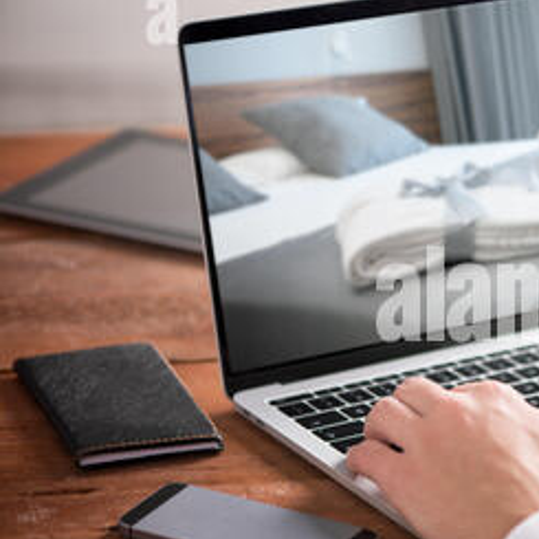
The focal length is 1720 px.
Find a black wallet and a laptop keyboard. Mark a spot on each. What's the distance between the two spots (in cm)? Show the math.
Black wallet: at (117, 403), depth ≈ 94.2 cm
Laptop keyboard: at (520, 375), depth ≈ 97.6 cm
Offset across the image ≈ 22.2 cm
Depth offset = 97.6 - 94.2 = 3.4 cm
Total distance = √(offset across the image² + depth offset²) = √(22.2² + 3.4²) = 22.5 cm
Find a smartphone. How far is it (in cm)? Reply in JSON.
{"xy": [249, 535], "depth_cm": 84.7}
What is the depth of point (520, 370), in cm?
98.1
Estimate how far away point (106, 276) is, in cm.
114.3
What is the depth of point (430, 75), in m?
1.001
